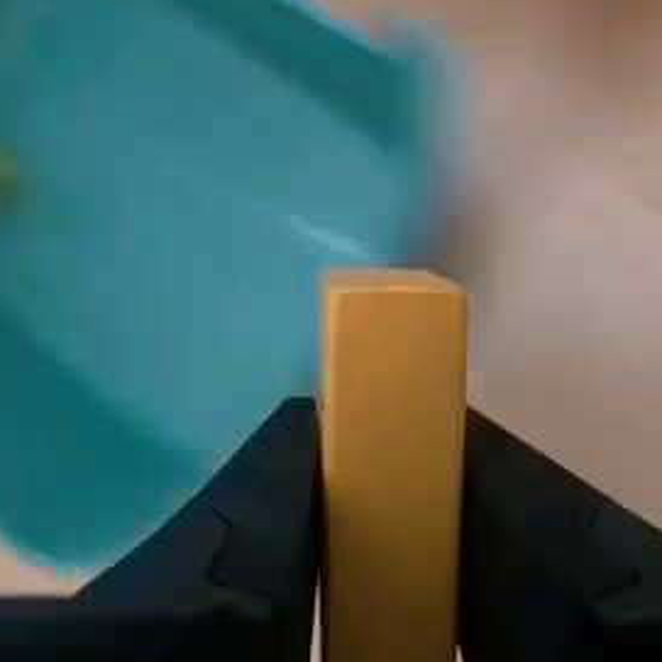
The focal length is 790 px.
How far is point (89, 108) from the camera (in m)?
0.27
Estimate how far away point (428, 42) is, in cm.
23.8
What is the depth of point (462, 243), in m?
0.23
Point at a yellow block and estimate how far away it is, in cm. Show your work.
Pixel: (396, 313)
Edges: (326, 505), (458, 505)
Apparent span = 458 - 326 = 132 px
Physical span ≈ 1.4 cm
Depth = focal length × physical span / apparent span = 790 × 1.4 / 132 = 8.4 cm
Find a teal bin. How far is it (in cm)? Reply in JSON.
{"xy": [72, 338], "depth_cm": 26.3}
